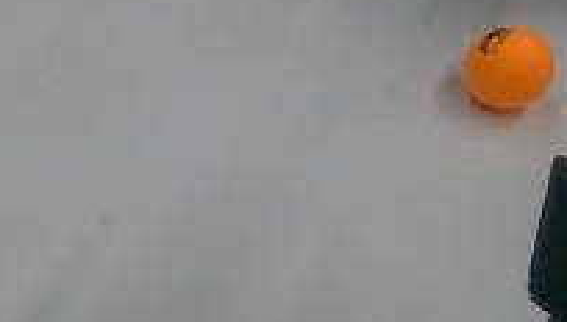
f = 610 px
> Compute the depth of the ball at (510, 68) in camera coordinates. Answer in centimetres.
30.0cm
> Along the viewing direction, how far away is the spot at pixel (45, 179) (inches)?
11.6in
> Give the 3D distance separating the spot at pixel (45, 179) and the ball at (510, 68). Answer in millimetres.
231mm
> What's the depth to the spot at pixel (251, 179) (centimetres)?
29.5cm
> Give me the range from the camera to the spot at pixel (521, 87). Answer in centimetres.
30.2cm
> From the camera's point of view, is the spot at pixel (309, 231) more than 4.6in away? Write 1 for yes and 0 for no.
1
